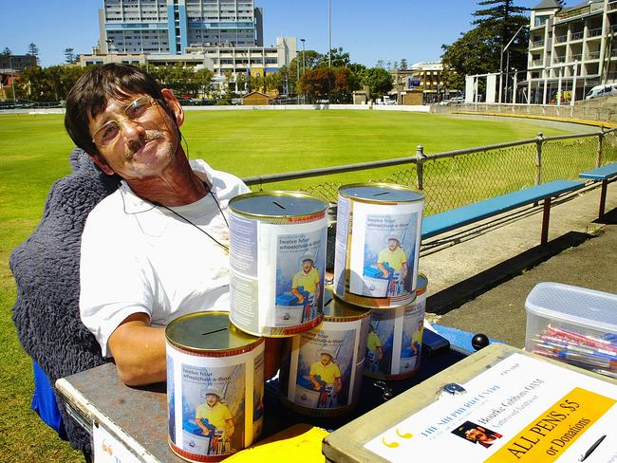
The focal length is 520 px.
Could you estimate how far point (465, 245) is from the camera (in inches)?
271

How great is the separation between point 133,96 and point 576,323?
1890 millimetres

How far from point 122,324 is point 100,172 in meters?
1.01

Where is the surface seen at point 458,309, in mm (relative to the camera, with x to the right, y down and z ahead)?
(1417, 738, 4914)

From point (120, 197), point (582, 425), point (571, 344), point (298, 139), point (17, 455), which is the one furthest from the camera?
point (298, 139)

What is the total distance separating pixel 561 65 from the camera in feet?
228

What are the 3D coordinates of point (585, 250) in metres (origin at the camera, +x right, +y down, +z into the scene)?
(3.52, 0.25, 6.64)

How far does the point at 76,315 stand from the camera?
2.13 metres

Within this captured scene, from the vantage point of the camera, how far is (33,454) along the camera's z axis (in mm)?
2945

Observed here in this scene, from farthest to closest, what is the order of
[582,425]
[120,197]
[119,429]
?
[120,197], [119,429], [582,425]

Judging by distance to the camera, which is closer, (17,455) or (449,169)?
(17,455)

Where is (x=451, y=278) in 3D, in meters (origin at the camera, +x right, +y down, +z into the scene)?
(1.55, 0.51, 5.68)

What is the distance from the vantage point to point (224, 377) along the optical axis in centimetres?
131

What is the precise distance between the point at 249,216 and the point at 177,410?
54 cm

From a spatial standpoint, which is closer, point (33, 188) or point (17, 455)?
point (17, 455)

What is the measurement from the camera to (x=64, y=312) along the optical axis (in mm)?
2141

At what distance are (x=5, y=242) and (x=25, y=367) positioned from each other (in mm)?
4436

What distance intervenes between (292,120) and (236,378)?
141 ft

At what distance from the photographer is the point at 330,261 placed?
4.41 metres

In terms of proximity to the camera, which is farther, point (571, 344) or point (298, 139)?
point (298, 139)

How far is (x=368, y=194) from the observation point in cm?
177

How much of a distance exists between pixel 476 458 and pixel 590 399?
0.43 metres

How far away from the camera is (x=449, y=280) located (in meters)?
5.62
